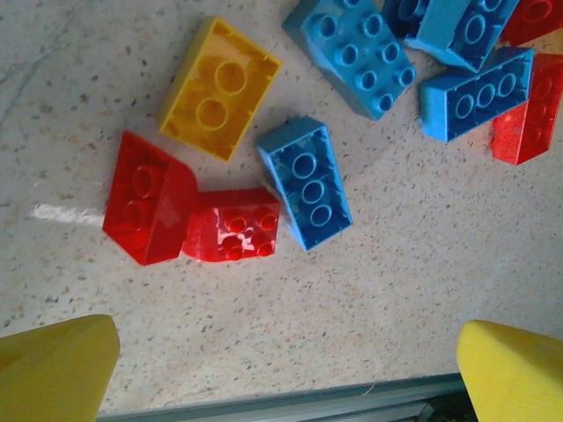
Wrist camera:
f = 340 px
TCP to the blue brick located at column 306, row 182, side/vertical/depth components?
Getting the fingertips onto the blue brick located at column 306, row 182 requires moving 1 cm right, 1 cm up and 9 cm forward.
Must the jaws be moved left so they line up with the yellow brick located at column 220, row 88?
yes
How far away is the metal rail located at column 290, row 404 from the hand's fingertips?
The Euclidean distance from the gripper fingertips to the metal rail located at column 290, row 404 is 24 cm.
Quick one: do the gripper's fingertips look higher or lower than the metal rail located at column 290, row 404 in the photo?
The gripper's fingertips are higher in the photo.
